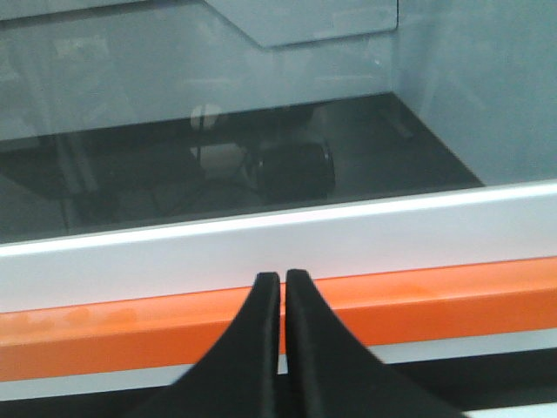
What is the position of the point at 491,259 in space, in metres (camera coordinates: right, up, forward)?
(0.102, -0.031, 0.206)

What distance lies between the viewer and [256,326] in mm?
86

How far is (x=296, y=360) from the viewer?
79 mm

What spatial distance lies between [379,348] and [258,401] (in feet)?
0.540

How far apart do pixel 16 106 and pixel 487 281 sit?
1008 millimetres

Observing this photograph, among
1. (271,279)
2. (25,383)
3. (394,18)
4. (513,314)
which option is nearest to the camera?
(271,279)

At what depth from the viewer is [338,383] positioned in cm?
6.5

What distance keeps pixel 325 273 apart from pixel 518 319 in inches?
3.46

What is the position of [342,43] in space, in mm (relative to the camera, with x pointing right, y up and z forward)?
(128, 298, 851)

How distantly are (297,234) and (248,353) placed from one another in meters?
0.125

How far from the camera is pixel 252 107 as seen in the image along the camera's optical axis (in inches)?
36.78

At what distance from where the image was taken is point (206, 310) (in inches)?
8.12

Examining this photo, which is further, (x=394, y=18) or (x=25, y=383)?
(x=394, y=18)

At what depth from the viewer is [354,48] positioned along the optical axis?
2.853 feet

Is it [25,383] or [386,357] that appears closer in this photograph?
[386,357]

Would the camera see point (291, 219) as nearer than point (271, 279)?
No

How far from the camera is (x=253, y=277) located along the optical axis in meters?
0.212

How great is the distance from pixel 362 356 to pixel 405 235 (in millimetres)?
134

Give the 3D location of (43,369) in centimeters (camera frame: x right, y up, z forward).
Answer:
(-11.3, -8.5, 20.9)

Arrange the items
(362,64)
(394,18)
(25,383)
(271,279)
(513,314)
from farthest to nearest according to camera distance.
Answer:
(362,64)
(394,18)
(25,383)
(513,314)
(271,279)

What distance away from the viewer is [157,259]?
207 millimetres

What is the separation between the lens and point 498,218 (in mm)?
194

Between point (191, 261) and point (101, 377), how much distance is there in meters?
0.088
